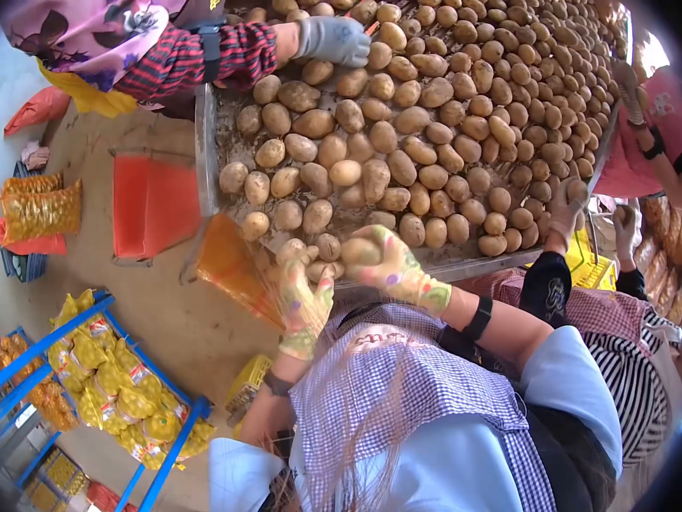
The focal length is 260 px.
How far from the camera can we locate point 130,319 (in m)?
1.368

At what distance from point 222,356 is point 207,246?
3.369 ft

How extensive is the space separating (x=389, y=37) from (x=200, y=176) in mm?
449

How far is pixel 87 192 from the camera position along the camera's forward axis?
47.10 inches

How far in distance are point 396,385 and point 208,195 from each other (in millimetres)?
447

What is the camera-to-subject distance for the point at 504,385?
20.2 cm

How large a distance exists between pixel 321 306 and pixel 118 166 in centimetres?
73.9

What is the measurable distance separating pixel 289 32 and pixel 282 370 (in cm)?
49.5

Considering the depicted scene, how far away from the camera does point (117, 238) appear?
59.3 centimetres

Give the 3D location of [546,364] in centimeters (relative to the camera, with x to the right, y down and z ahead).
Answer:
(21.9, 11.3, 19.4)

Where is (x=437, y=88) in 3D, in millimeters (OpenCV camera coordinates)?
(181, -302, 383)

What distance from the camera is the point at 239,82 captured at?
12.52 inches

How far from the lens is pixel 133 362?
120.0 cm

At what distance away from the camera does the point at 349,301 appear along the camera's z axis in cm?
60.2

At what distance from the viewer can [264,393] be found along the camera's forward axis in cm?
33.5

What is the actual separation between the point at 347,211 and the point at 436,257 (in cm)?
20.3

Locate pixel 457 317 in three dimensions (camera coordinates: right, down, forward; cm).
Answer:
(15.9, 8.3, 32.6)

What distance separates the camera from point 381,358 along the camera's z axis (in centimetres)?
24.7
